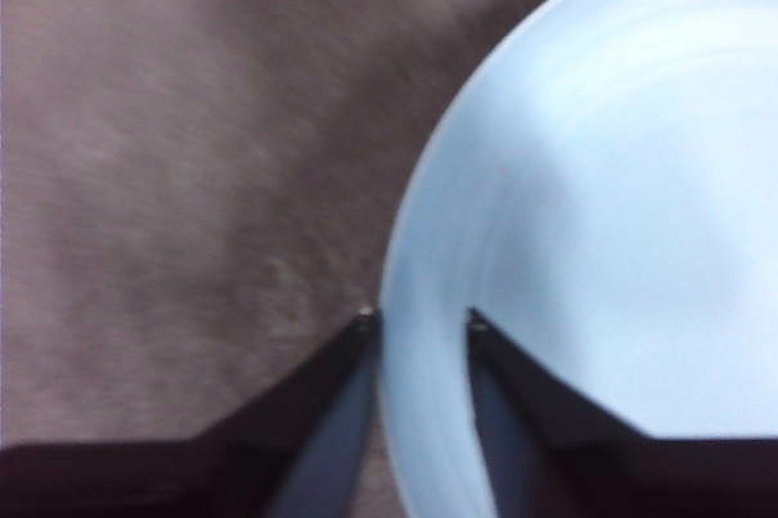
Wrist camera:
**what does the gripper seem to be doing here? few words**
Gripping a plate's rim

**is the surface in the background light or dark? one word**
Dark

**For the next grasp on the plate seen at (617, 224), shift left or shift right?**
Right.

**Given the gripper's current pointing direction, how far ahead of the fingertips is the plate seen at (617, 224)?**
48 millimeters.

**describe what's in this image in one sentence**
A blurry close-up of two dark gripper fingers on either side of the rim of a round, pale bluish-white plate, over a mottled brown-grey surface.

